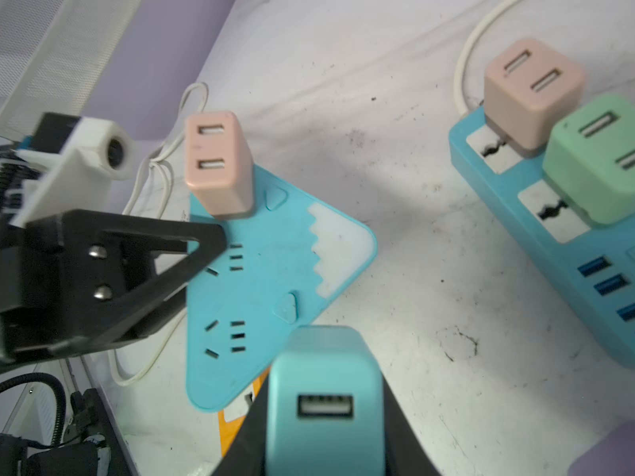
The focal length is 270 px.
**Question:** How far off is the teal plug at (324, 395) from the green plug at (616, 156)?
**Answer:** ~137 mm.

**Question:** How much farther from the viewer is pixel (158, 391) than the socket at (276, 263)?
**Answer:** ~156 mm.

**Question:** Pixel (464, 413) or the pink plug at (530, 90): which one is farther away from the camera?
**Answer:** Pixel (464, 413).

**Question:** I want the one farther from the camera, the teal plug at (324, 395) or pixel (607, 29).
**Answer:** Pixel (607, 29).

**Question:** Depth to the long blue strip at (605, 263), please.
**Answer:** ~130 mm.

